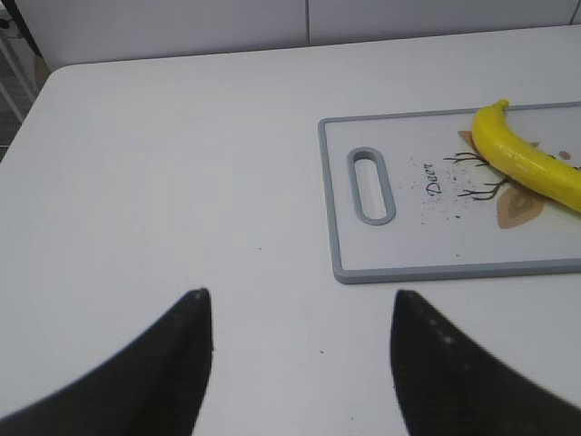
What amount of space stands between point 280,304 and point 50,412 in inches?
13.13

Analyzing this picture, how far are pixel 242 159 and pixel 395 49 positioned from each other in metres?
0.308

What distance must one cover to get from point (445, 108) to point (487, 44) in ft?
0.569

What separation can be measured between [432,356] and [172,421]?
0.175ft

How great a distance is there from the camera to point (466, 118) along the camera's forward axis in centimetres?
53.7

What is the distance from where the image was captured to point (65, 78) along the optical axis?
0.662 metres

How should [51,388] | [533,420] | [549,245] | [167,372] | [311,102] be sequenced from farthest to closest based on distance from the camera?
[311,102] > [549,245] > [51,388] > [167,372] > [533,420]

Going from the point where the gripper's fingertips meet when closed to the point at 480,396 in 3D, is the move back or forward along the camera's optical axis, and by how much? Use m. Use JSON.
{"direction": "back", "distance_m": 0.048}

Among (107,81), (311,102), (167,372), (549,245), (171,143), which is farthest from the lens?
(107,81)

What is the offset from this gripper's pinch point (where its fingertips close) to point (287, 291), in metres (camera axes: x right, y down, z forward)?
(-0.007, 0.046, 0.282)

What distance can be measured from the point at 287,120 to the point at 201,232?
7.73 inches

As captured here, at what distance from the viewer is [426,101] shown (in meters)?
0.574

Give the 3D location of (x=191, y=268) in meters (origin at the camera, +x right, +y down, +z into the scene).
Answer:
(-0.097, 0.061, 0.424)

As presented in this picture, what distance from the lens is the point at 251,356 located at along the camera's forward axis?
0.363 meters

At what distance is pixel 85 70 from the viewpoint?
2.213ft

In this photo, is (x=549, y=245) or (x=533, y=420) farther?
(x=549, y=245)

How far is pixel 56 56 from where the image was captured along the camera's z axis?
677 millimetres

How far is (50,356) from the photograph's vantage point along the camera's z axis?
0.374 metres

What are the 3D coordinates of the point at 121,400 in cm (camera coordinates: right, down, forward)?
(-2.7, 3.0, 7.0)

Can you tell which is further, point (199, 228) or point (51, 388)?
point (199, 228)

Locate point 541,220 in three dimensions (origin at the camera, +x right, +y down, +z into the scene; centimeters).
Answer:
(23.9, 1.5, 43.2)

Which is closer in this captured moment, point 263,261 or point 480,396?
point 480,396

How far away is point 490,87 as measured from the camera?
0.584m

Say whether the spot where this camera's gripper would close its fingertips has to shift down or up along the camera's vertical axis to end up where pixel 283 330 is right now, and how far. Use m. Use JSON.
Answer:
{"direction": "down", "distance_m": 0.074}

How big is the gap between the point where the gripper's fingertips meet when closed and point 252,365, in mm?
259

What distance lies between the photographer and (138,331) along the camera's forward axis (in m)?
0.384

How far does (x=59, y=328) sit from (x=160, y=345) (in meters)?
0.360
